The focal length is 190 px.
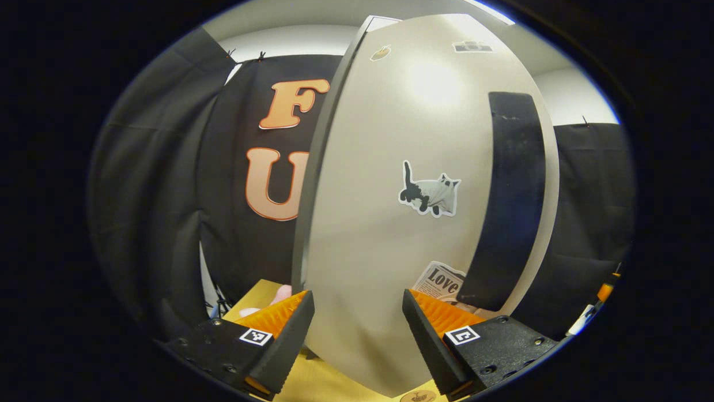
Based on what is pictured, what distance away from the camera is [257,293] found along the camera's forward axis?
0.575 m

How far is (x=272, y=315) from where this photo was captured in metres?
0.091

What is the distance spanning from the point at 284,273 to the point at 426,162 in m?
0.757

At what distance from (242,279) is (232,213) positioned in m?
0.352

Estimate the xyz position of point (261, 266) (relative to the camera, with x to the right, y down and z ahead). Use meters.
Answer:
(-0.416, 0.319, 0.678)

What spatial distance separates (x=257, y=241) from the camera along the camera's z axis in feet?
2.192

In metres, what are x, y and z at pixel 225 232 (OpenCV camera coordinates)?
(-0.560, 0.148, 0.631)

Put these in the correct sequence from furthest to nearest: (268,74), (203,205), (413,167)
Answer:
1. (268,74)
2. (203,205)
3. (413,167)

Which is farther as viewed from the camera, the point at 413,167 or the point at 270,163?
the point at 270,163

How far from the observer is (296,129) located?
67.2 cm

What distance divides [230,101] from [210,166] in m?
0.392

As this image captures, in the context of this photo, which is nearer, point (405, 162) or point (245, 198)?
point (405, 162)

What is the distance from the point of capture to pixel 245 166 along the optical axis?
0.642 meters

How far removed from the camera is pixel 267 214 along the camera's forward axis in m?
0.667

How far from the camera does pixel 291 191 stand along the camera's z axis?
2.220 feet

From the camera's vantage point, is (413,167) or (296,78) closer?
(413,167)

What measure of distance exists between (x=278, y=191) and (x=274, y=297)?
0.485 m

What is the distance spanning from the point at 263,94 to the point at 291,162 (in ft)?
1.491

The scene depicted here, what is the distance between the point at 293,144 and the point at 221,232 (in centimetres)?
52.5

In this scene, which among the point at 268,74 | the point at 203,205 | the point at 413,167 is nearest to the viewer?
the point at 413,167

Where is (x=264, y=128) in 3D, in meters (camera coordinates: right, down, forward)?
(-0.389, -0.347, 0.649)

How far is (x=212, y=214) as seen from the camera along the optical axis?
60.4cm

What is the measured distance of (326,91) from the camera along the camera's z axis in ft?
2.332
